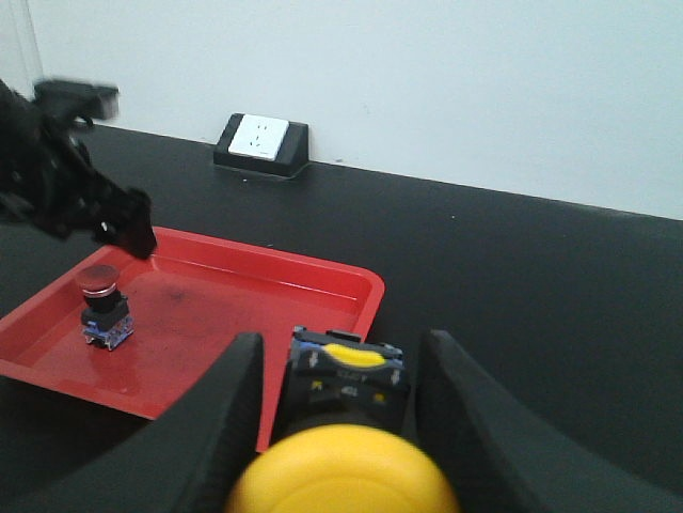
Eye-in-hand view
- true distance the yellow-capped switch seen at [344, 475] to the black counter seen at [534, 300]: 59cm
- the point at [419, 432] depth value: 12cm
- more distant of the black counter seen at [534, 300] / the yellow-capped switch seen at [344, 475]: the black counter
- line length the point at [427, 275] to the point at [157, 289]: 32cm
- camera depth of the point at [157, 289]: 60cm
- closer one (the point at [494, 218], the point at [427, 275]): the point at [427, 275]
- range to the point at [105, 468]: 7cm
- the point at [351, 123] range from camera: 92cm
